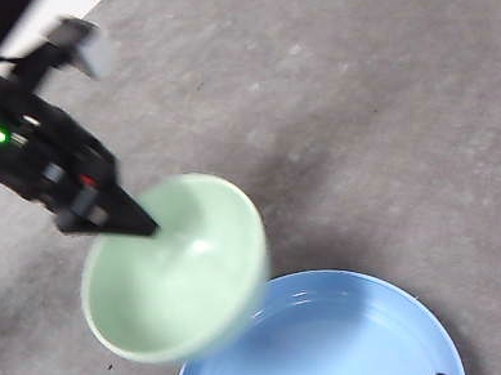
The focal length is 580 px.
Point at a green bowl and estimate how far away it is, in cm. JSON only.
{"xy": [168, 295], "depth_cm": 44.9}
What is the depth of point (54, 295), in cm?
57.3
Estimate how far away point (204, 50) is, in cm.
75.2
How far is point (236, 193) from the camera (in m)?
0.409
